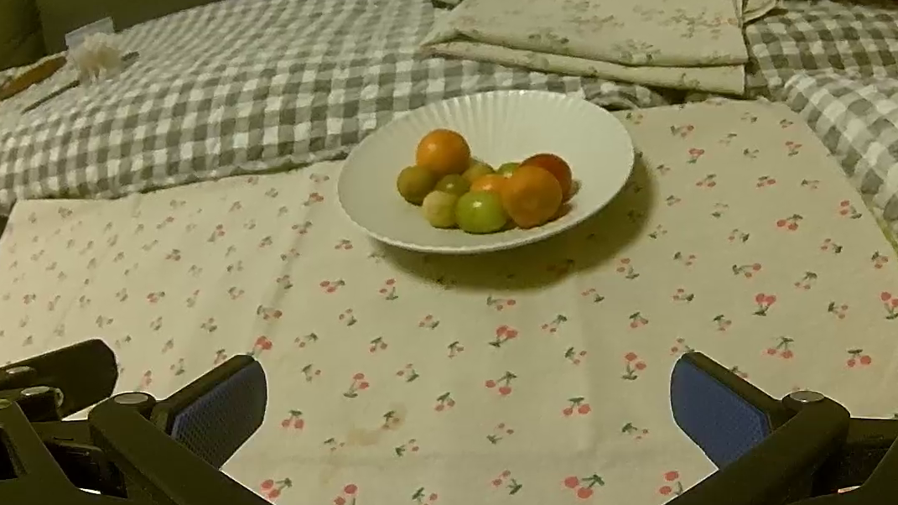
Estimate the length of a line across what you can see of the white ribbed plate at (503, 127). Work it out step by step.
Real span ≈ 21.1 cm
Opposite edges: (339, 198), (632, 145)
Span in pixels = √((632 − 339)² + (198 − 145)²) = 298 px
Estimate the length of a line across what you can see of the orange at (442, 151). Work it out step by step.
Real span ≈ 4.1 cm
Opposite edges: (421, 139), (467, 166)
Span in pixels = √((467 − 421)² + (166 − 139)²) = 53 px
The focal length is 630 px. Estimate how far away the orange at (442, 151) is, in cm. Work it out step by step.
Distance from the camera = focal length × real span / span in pixels = 630 × 4.1 / 53 = 48.7 cm
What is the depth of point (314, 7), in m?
0.839
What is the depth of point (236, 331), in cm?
38.7
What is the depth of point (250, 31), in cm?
77.0
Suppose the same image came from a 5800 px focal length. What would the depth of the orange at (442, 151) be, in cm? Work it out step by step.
Distance from the camera = focal length × real span / span in pixels = 5800 × 4.1 / 53 = 448.7 cm
